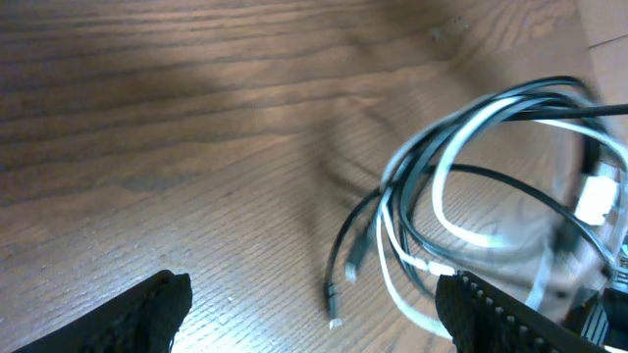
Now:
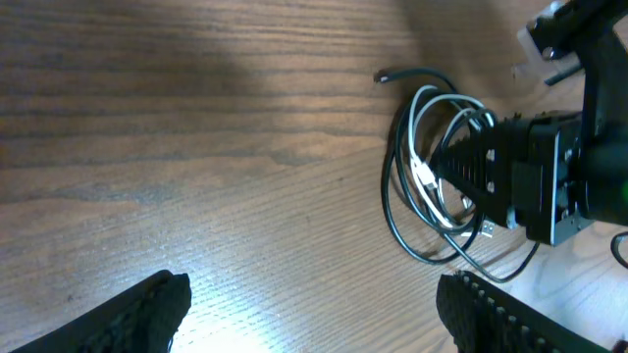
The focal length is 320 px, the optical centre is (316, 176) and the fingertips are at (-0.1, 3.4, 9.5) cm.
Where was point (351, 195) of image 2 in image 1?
[246, 210]
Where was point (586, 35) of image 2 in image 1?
out of view
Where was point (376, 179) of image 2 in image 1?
[280, 183]
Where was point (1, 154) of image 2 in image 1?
out of view
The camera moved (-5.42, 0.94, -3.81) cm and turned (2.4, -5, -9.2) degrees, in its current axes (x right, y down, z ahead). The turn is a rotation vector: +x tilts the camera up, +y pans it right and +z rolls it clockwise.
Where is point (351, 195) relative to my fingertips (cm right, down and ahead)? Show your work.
In image 1: (246, 210)
Lens distortion: small
Corrected for the turn = (246, 210) rotated by (-2.4, 5, 9.2) degrees = (269, 214)
Disparity in x = 269 - 351 = -82 px
Pixels from centre = 269 - 316 = -47 px
Depth = (focal length × move right - pixels from centre × move ahead) / disparity = (320 × (-5.42) - (-47) × (-3.81)) / (-82) = (-1734.4 - 179.07) / (-82) = -1913.47 / (-82) = 23.3 cm
Right of the camera = (x - centre x) × depth / focal length = (351 - 316) × 23.3 / 320 = 2.5 cm
Down from the camera = (y - centre y) × depth / focal length = (195 - 176) × 23.3 / 320 = 1.4 cm
From the fingertips = (right, down, depth) - fingertips = (2.5, 1.4, 23.3) - (-0.1, 3.4, 9.5) = (2.6, -2.0, 13.8) cm
If I closed now, would that point be between the fingertips? no
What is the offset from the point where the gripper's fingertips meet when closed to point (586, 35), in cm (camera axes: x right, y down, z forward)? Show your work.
In image 1: out of view, so can't triangulate
Depth by eye ≈ 16.3 cm
Right of the camera ≈ 13.9 cm
Down from the camera ≈ -7.3 cm
From the fingertips = (right, down, depth) - fingertips = (13.9, -7.3, 16.3) - (-0.1, 3.4, 9.5) = (14.0, -10.7, 6.8) cm
If I closed now, would that point be between the fingertips? no
